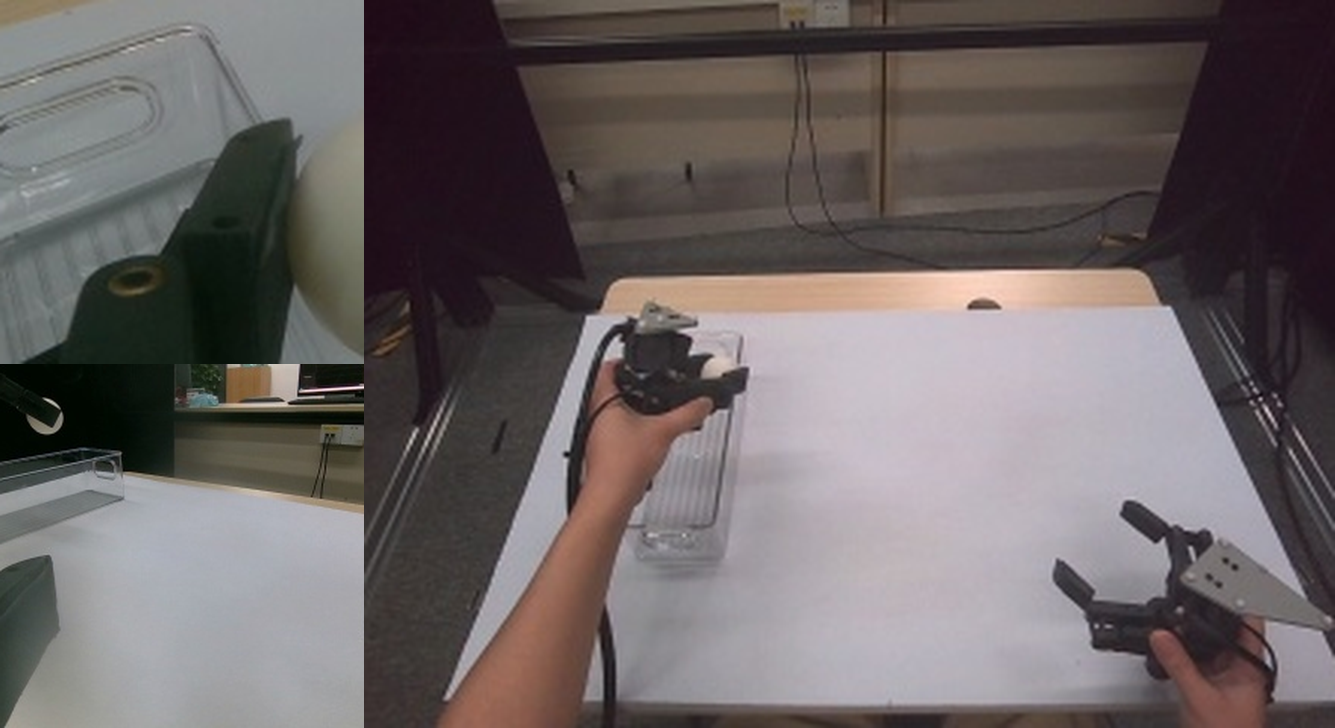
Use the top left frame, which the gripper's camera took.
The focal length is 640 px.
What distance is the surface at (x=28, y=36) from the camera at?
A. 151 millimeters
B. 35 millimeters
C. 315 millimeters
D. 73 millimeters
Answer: C
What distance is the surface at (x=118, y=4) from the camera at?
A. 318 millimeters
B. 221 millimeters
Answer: A
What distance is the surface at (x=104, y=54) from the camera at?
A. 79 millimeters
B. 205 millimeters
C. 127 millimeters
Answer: B
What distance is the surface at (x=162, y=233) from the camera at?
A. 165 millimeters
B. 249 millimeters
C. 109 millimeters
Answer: B
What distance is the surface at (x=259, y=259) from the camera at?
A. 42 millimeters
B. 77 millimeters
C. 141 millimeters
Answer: B
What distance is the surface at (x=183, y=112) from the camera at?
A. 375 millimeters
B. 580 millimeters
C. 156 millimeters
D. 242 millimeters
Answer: D
